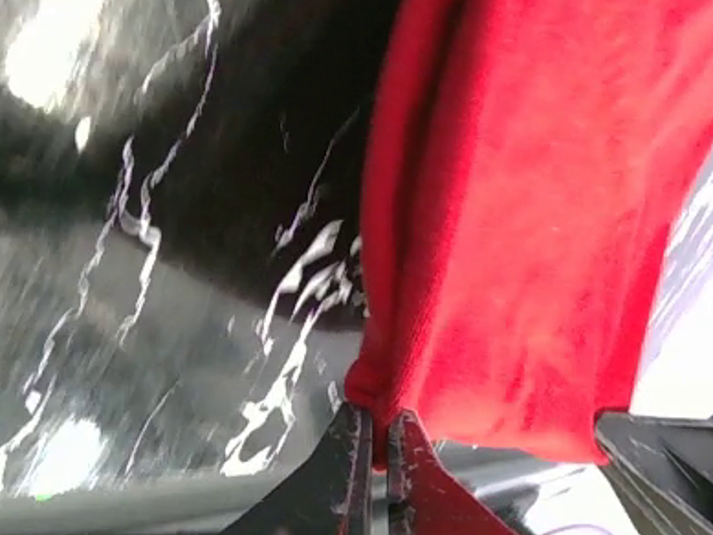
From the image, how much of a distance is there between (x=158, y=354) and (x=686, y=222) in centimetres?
41.3

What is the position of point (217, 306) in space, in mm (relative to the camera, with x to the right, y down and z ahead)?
(-34, 10, 175)

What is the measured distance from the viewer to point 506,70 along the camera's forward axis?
189 mm

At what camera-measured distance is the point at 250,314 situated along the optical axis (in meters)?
0.185

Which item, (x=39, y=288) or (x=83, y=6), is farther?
(x=39, y=288)

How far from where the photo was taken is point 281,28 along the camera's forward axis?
0.145 meters

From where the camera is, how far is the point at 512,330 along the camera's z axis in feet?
0.828

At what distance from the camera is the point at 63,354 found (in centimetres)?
14.7

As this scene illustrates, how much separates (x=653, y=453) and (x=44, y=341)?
26.0 centimetres

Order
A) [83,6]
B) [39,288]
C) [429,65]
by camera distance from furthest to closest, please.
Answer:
[429,65] > [39,288] > [83,6]

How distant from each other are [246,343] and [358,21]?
85mm

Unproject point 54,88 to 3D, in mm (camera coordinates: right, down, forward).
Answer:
(-48, -28, 118)

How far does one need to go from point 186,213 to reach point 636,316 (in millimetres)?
214

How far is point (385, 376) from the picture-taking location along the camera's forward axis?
14.7cm

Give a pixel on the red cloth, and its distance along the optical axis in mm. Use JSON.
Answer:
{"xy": [536, 147], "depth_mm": 219}

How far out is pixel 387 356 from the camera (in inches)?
5.88

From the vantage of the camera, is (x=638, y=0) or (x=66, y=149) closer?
(x=66, y=149)

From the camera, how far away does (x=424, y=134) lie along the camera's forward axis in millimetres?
159
